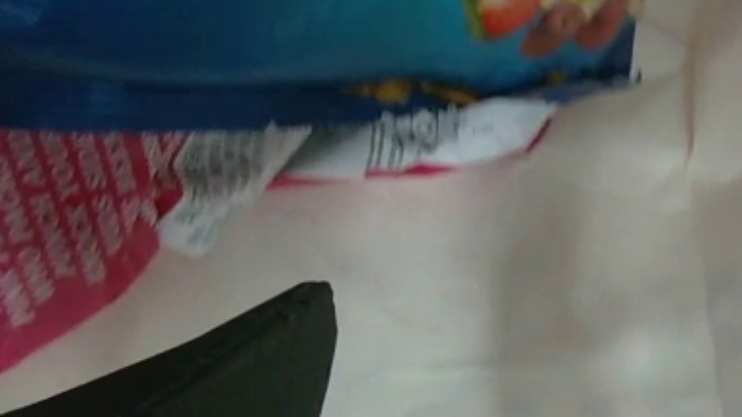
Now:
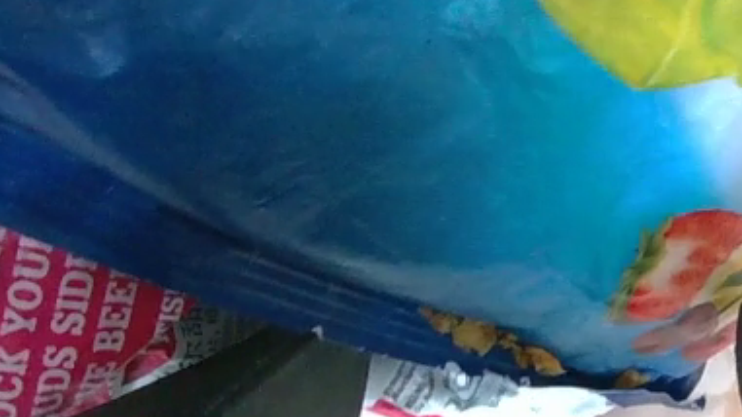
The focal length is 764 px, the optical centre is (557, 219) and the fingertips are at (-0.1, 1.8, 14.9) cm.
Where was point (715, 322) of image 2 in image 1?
[582, 12]
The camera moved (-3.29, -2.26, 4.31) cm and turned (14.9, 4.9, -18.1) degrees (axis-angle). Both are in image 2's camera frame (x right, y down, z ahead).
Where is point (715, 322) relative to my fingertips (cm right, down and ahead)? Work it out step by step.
Same point in image 1: (582, 12)
Lens distortion: small
With the camera's turn undone = (582, 12) rotated by (-14.9, -4.9, 18.1) degrees = (548, 220)
Parallax in x = 548 − 715 = -167 px
Pixels from centre = 548 − 557 = -9 px
Depth = (focal length × move right − pixels from centre × move ahead) / parallax = (764 × (-3.29) − (-9) × 4.31) / (-167) = (-2513.56 − (-38.79)) / (-167) = -2474.77 / (-167) = 14.8 cm
Right of the camera = (x − centre x) × depth / focal length = (715 − 557) × 14.8 / 764 = 3.1 cm
Down from the camera = (y − centre y) × depth / focal length = (322 − 219) × 14.8 / 764 = 2.0 cm
From the fingertips = (right, down, depth) − fingertips = (3.1, 2.0, 14.8) − (-0.1, 1.8, 14.9) = (3.2, 0.2, -0.1) cm
Between the fingers? maybe
